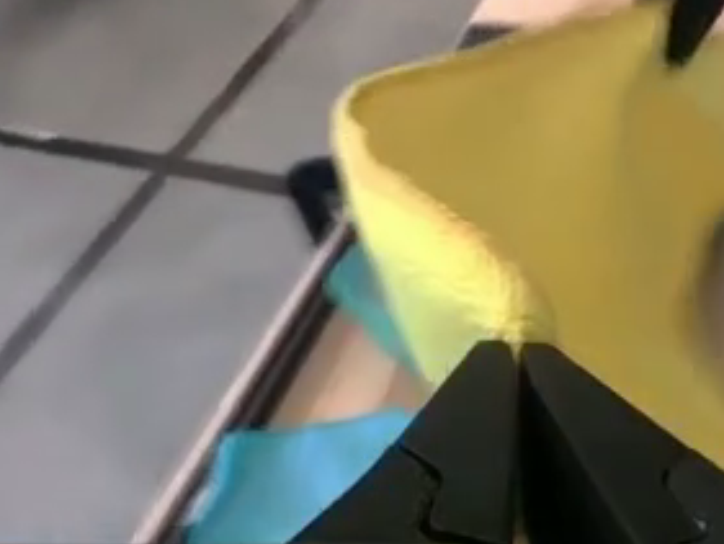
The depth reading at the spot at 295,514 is 1.7 feet.
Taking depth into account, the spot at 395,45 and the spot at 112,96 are 3.1 feet apart.
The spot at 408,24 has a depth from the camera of 8.3 feet.
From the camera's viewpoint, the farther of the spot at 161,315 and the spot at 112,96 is the spot at 112,96.
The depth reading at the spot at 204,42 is 9.2 feet.
